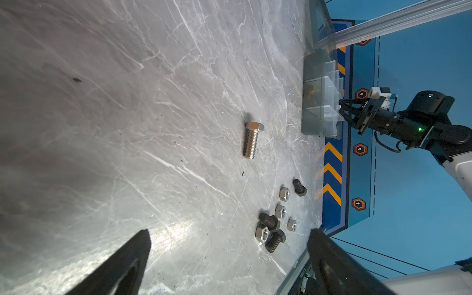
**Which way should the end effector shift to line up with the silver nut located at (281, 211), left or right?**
Pretty sure it's right.

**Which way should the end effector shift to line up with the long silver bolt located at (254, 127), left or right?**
Pretty sure it's right.

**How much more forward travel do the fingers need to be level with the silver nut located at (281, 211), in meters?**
0.175 m or so.

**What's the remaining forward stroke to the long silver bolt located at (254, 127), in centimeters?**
15.7 cm along the approach axis.

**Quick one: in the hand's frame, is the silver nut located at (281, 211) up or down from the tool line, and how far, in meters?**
It's 0.171 m down in the gripper's frame.

